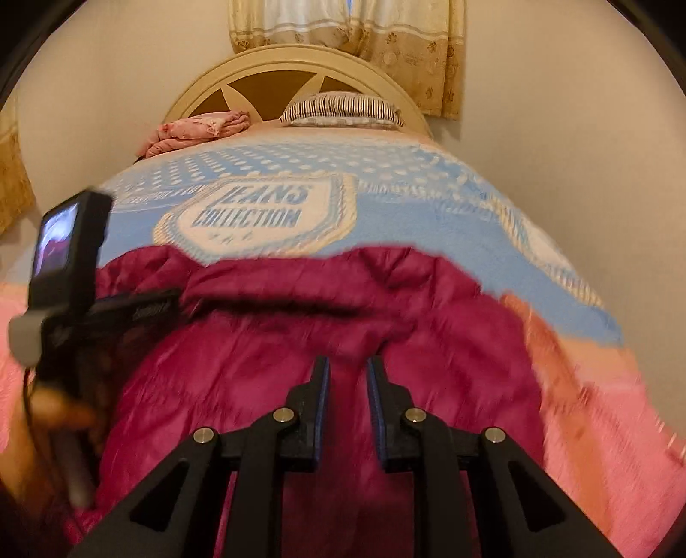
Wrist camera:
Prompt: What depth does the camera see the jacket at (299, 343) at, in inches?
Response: 7.0 in

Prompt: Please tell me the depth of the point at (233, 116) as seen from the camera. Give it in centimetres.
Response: 111.3 cm

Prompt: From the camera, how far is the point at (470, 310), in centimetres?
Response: 18.9 cm

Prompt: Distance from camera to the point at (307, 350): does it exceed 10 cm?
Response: yes

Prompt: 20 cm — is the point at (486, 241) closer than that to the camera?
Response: no

